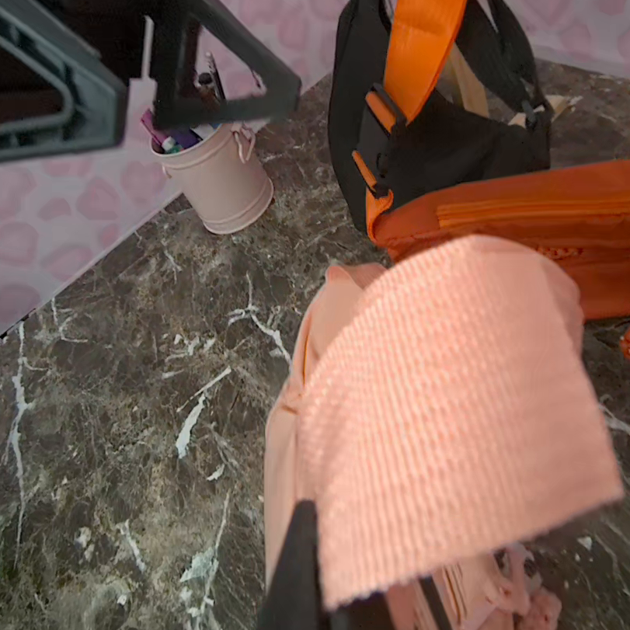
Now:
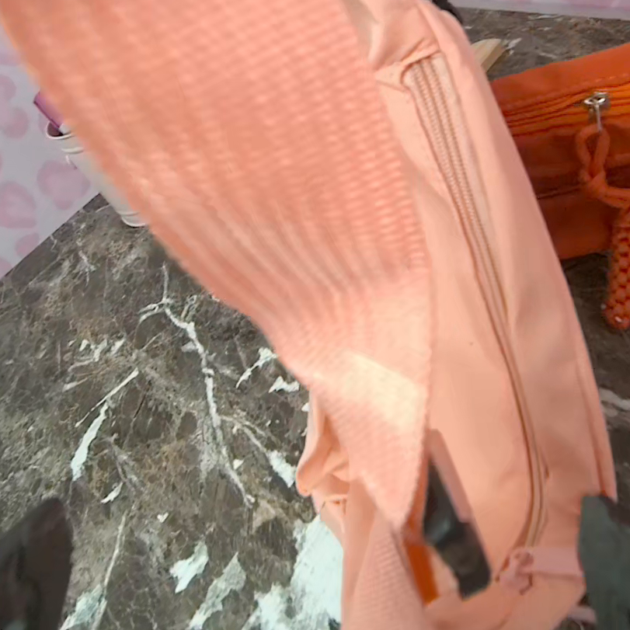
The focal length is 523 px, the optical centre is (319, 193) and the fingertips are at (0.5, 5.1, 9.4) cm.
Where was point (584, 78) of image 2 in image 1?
out of view
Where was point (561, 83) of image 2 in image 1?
out of view
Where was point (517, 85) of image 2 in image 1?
[596, 176]
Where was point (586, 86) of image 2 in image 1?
out of view
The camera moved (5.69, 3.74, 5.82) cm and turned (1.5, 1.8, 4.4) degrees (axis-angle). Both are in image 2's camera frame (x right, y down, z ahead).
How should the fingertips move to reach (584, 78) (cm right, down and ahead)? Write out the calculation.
In image 1: out of view, so can't triangulate
Depth by eye ≈ 25.1 cm
Right of the camera ≈ 12.7 cm
Down from the camera ≈ -5.1 cm
Offset = (right, down, depth) - fingertips = (12.7, -5.1, 25.1) - (0.5, 5.1, 9.4) = (12.2, -10.2, 15.7) cm
Between the fingers? no
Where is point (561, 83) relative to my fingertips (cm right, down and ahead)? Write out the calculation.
In image 1: out of view, so can't triangulate
Depth by eye ≈ 25.6 cm
Right of the camera ≈ 11.8 cm
Down from the camera ≈ -5.0 cm
Offset = (right, down, depth) - fingertips = (11.8, -5.0, 25.6) - (0.5, 5.1, 9.4) = (11.3, -10.1, 16.2) cm
Between the fingers? no
